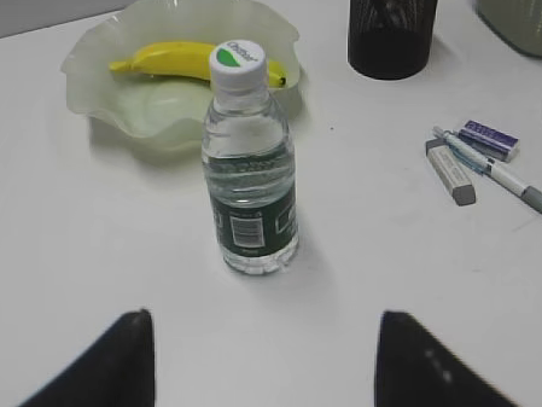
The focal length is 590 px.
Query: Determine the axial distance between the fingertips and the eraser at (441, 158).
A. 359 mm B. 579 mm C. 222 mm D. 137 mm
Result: A. 359 mm
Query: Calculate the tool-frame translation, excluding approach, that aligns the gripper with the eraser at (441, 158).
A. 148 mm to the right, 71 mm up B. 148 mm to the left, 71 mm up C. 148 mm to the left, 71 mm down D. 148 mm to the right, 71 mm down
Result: D. 148 mm to the right, 71 mm down
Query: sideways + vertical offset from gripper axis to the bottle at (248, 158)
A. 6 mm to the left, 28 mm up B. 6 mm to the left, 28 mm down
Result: B. 6 mm to the left, 28 mm down
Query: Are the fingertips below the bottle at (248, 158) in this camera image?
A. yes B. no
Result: A. yes
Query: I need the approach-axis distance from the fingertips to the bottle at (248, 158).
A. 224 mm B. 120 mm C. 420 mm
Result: A. 224 mm
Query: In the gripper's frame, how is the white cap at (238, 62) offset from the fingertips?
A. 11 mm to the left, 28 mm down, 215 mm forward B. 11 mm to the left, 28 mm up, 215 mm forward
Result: B. 11 mm to the left, 28 mm up, 215 mm forward
